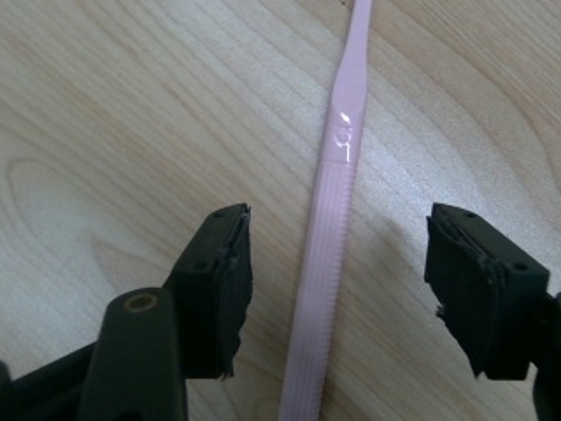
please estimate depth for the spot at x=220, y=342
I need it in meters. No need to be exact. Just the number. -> 0.07
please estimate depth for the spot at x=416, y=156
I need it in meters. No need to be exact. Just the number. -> 0.13
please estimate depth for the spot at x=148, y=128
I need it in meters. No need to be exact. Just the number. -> 0.14
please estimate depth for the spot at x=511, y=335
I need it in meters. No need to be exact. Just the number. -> 0.07
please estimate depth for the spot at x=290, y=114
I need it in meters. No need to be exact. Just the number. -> 0.13
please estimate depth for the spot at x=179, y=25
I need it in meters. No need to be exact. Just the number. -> 0.14
